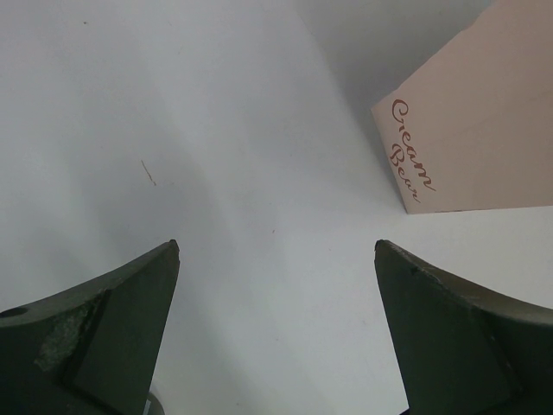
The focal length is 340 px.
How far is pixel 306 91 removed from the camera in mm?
322

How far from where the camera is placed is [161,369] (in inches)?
11.53

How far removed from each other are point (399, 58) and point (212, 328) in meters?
0.32

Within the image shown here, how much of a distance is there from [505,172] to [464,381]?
0.15m

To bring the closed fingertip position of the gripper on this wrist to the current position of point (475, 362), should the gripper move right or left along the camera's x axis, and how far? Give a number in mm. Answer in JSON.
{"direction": "right", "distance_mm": 45}

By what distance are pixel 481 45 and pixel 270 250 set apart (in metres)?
0.22

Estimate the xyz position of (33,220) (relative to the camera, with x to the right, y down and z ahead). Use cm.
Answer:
(-20.9, 0.8, 28.4)

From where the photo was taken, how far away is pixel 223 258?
0.30 meters

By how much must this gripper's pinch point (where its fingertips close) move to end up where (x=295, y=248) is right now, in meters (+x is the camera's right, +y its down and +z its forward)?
(0.017, 0.018, 0.164)

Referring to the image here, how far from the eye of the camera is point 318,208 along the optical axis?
12.52 inches

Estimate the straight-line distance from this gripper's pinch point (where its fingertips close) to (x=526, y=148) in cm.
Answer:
13.7

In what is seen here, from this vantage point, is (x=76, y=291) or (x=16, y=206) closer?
(x=76, y=291)

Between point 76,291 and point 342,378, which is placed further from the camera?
point 342,378

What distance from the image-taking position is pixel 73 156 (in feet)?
0.95

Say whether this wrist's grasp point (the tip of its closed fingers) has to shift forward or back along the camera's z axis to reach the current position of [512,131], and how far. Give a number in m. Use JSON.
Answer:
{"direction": "forward", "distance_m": 0.022}

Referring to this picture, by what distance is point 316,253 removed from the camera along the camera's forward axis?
316 millimetres

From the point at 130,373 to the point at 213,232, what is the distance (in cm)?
20.5

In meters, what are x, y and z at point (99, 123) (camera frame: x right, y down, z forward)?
(-0.158, -0.077, 0.295)

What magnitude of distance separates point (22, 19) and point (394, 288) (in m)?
0.37

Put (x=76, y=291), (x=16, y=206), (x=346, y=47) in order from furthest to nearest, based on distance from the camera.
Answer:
(x=346, y=47) > (x=16, y=206) > (x=76, y=291)

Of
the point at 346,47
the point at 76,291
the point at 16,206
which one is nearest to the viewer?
the point at 76,291

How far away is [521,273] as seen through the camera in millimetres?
346

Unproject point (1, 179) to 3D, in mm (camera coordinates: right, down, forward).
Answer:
(-235, -26, 282)

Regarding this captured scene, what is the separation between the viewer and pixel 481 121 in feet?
0.61

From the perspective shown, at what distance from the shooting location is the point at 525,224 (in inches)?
13.72

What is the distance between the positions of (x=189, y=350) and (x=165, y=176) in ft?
0.51

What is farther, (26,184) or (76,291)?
(26,184)
